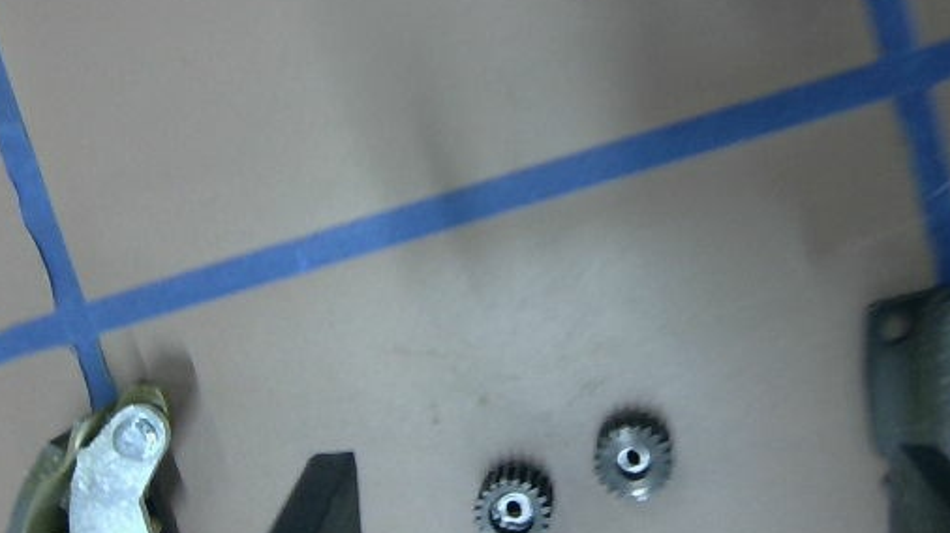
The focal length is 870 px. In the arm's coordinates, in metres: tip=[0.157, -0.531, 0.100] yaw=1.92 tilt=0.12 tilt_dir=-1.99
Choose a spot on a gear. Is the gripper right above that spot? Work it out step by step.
Gear: pixel (515, 503)
Spot straight below the gripper: (625, 346)
Gap right in the image ~ -0.033 m
Gap up in the image ~ -0.047 m
Image right, in the arm's axes = (cos(yaw), sin(yaw)) = (cos(1.92), sin(1.92)) = (-0.342, 0.940)
Image up, in the arm's axes = (-sin(yaw), cos(yaw)) = (-0.940, -0.342)
Move = gap right * image right + gap up * image up = -0.033 * (-0.342, 0.940) + (-0.047) * (-0.940, -0.342) = (0.055, -0.015) m
Goal = tip + move = (0.157, -0.531) + (0.055, -0.015) = (0.212, -0.546) m
Distance to move = sqrt(0.055**2 + (-0.015)**2) = 0.057 m
Lined up (within 0.02 m)? 0.057 >= 0.02, so no
